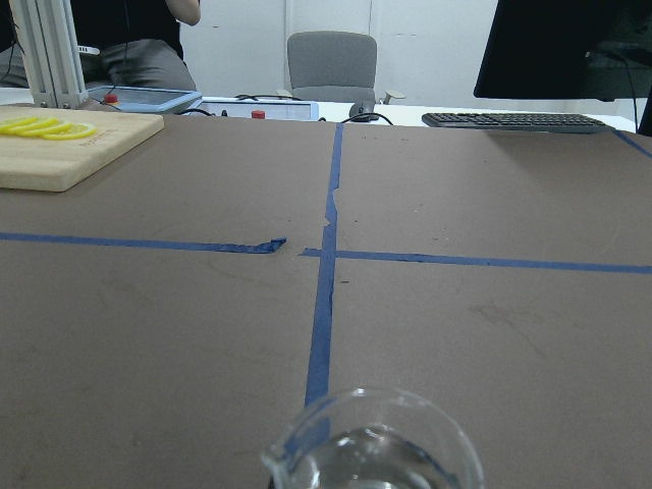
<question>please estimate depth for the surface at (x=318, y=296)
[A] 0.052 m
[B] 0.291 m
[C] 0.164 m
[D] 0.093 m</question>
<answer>[B]</answer>
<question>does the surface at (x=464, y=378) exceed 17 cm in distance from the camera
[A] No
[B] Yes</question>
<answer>[B]</answer>
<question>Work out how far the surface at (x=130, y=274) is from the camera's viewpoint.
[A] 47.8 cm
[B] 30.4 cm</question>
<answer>[B]</answer>
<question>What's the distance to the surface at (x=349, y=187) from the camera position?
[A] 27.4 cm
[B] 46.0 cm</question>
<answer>[B]</answer>
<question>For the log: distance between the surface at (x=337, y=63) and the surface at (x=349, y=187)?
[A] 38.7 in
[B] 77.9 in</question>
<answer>[B]</answer>
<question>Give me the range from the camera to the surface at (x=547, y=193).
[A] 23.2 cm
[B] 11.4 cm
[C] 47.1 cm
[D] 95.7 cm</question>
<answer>[C]</answer>
